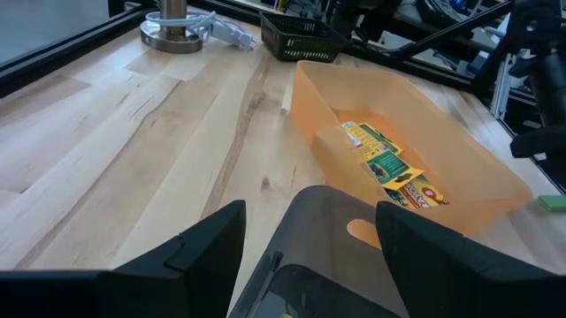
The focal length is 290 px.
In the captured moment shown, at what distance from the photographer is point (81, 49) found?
37.7cm

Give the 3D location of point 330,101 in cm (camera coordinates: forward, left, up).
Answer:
(43.7, -6.8, 9.3)

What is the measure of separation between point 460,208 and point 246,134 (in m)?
0.234

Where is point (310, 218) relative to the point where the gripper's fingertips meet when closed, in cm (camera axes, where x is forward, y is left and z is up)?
(8.6, -0.7, -2.0)

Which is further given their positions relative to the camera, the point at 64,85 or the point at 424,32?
the point at 424,32

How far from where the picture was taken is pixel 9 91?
290mm

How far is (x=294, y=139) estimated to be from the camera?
0.364 m

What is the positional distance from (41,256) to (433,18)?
1054 millimetres

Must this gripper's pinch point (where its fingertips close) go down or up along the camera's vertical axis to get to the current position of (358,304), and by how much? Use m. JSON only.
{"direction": "down", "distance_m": 0.093}

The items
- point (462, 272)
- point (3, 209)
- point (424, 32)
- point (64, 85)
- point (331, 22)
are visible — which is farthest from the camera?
point (424, 32)

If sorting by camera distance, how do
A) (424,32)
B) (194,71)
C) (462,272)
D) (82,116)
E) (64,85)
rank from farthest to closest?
(424,32) → (194,71) → (64,85) → (82,116) → (462,272)

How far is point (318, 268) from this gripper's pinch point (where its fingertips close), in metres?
0.140

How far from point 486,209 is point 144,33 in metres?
0.507

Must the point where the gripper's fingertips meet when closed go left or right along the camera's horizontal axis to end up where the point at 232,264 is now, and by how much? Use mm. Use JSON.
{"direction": "left", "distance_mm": 27}

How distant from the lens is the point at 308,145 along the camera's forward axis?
35.8 centimetres

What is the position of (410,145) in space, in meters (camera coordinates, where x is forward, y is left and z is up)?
(0.421, -0.185, 0.024)

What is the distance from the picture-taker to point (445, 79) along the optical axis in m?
0.682

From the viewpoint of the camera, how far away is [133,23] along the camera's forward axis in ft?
1.556

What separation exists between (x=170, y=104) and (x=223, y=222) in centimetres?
30.3

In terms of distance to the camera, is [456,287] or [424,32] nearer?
[456,287]

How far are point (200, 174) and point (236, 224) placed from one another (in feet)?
0.653

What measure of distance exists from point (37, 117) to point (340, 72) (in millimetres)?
361

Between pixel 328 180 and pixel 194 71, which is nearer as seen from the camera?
pixel 328 180

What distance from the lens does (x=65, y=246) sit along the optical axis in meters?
0.197

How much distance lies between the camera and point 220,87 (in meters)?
0.409

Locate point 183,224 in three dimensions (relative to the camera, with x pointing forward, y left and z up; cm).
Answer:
(23.4, 8.3, -5.2)

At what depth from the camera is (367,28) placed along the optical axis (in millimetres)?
942
